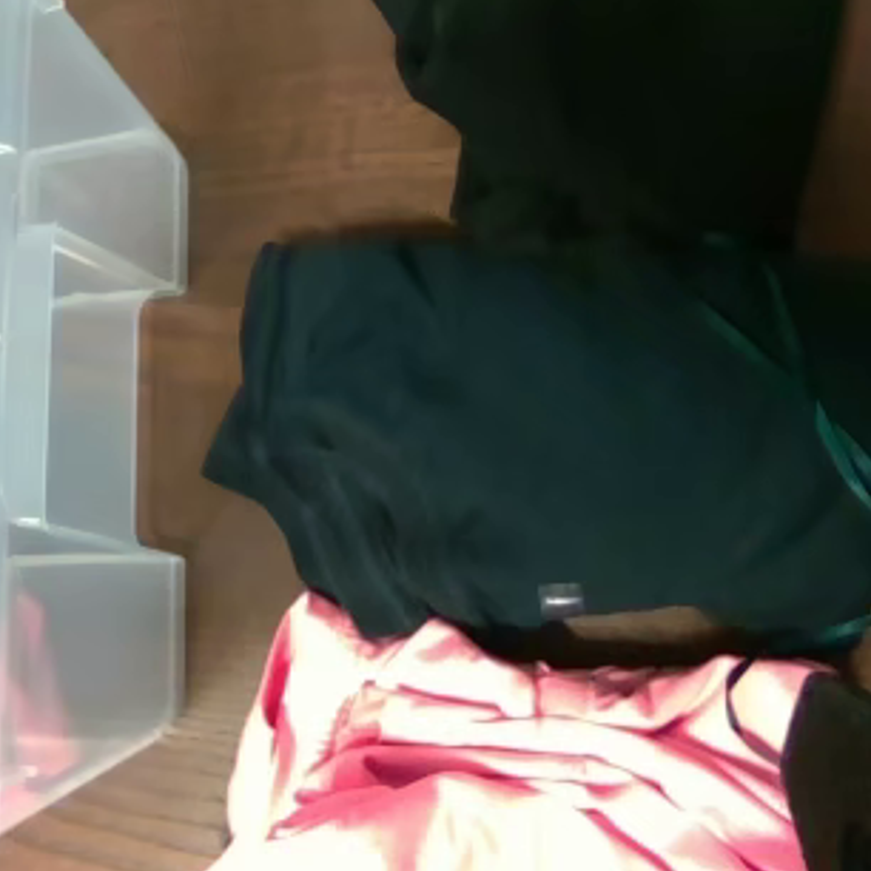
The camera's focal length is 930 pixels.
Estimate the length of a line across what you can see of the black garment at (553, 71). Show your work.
Physical size: about 13.3 cm
Edge pixels: (402, 71), (829, 71)
Size in pixels = 829 - 402 = 427 px
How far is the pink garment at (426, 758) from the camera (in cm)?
27.4
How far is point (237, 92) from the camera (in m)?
0.370
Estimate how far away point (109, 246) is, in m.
0.303
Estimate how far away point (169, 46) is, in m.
0.384
